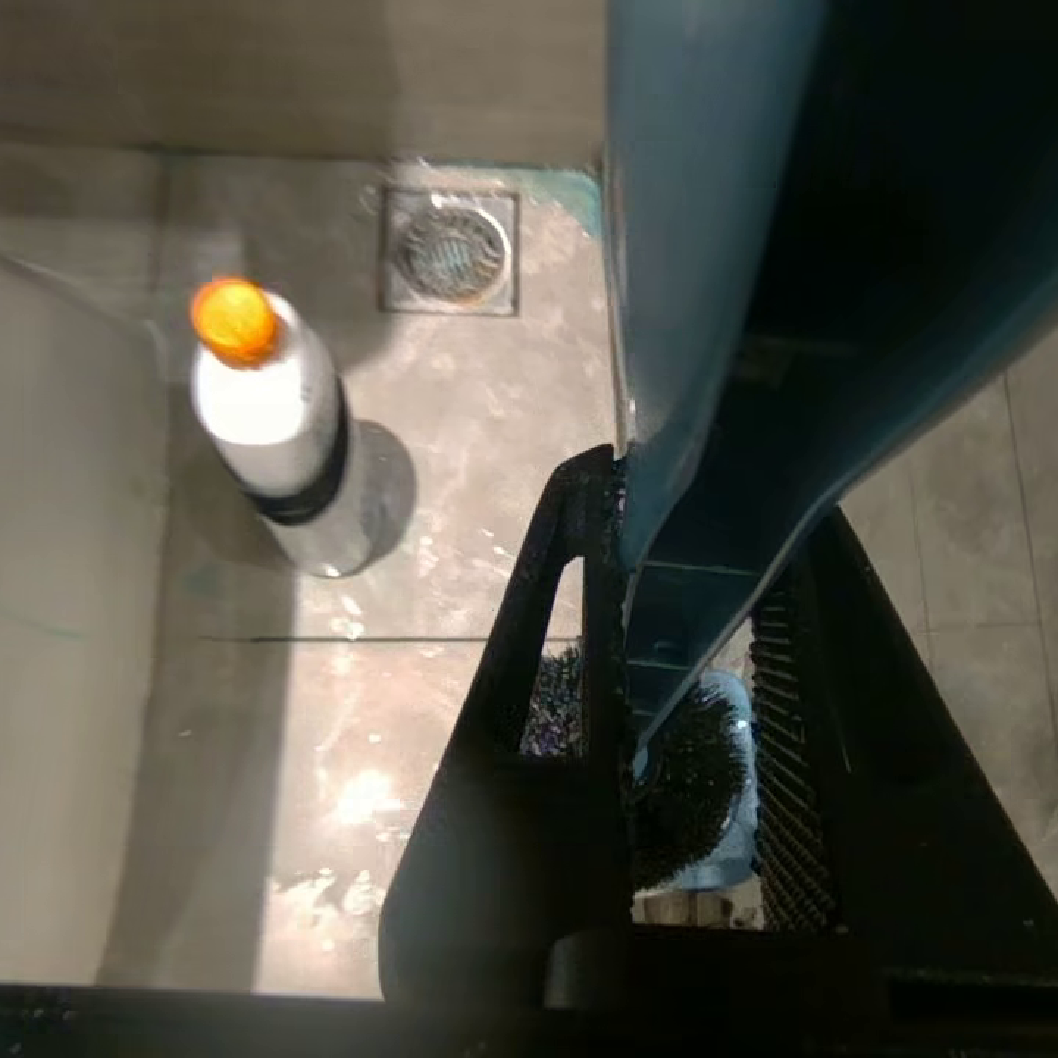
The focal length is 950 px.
> If the square floor drain and the cleaner traded places in a tray, with the square floor drain moving to where the cleaner is, which way in the image would the square floor drain move, left or right?
left
> Scanning the photo from right to left, which object comes up first: the square floor drain or the cleaner?
the square floor drain
> If the square floor drain were perfectly sharp in this shot, would any blur on the cleaner come from it being behind the focus or in front of the focus?
in front of the focus
> At a constant speed, which of the square floor drain or the cleaner would the camera reach later if heading straight for it?
the square floor drain
